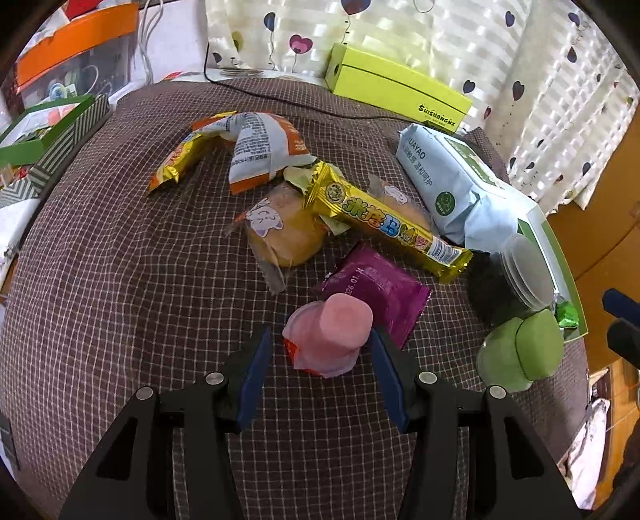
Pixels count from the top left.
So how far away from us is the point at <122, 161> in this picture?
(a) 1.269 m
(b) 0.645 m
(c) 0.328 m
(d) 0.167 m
d

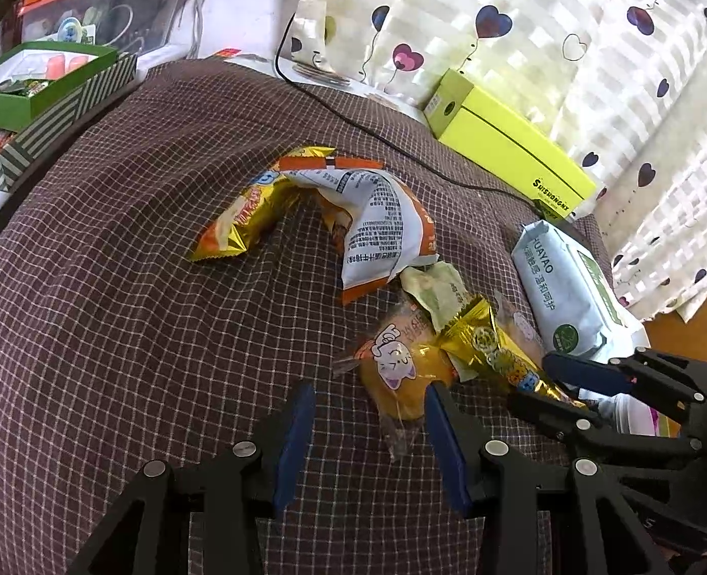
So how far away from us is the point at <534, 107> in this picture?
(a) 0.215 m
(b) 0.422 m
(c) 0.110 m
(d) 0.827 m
b

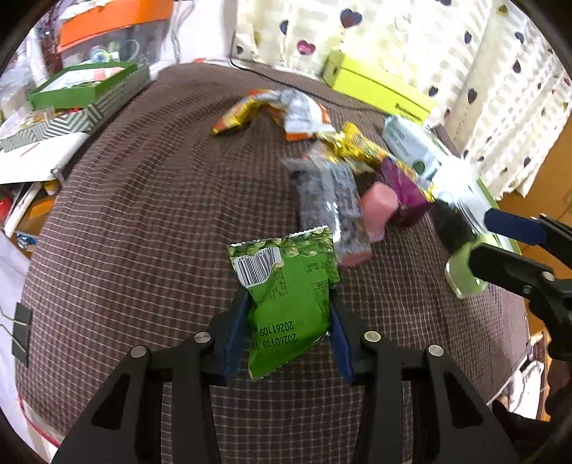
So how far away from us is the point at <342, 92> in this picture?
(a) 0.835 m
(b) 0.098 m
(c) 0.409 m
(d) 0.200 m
c

